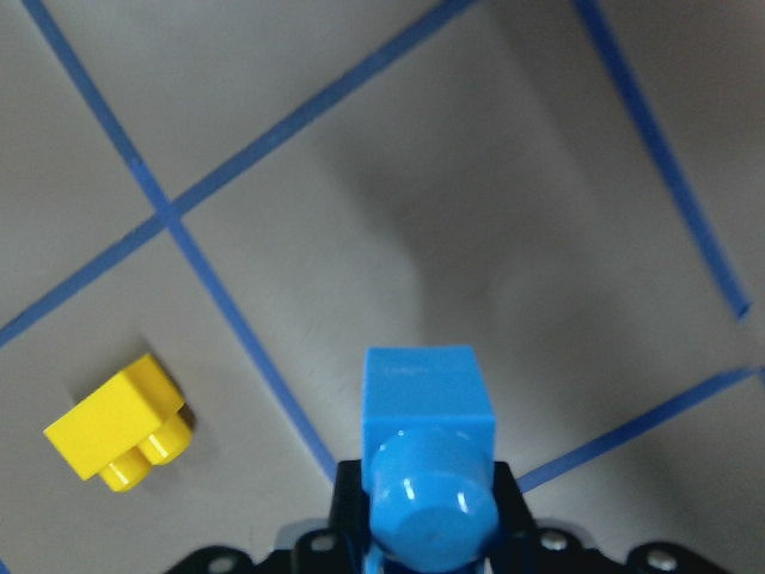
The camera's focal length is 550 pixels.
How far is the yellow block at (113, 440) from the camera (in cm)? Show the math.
Physical size ≈ 7.5 cm
Opposite edges: (74, 471), (177, 391)
Apparent size = √((177 − 74)² + (471 − 391)²) = 130 px
Depth = focal length × physical size / apparent size = 550 × 7.5 / 130 = 31.7 cm
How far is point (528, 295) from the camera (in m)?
0.305
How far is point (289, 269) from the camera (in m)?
0.320
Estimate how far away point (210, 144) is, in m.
0.313
